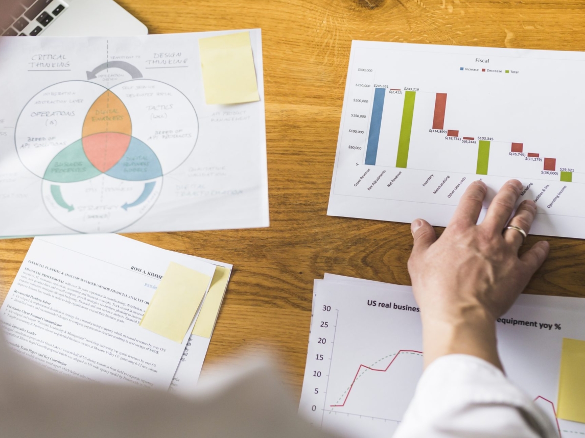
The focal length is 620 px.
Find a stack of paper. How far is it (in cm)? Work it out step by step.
Position in the image: (114, 310)
Opposite edges: (5, 299), (215, 319)
Apparent span = √((215 - 5)² + (319 - 299)²) = 211 px
True span ≈ 21.0 cm
Depth = focal length × true span / apparent span = 620 × 21.0 / 211 = 61.7 cm
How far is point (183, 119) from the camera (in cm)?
65.6
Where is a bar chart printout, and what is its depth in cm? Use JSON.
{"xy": [489, 135], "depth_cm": 60.7}
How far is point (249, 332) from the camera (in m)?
0.595
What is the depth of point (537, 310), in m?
0.560
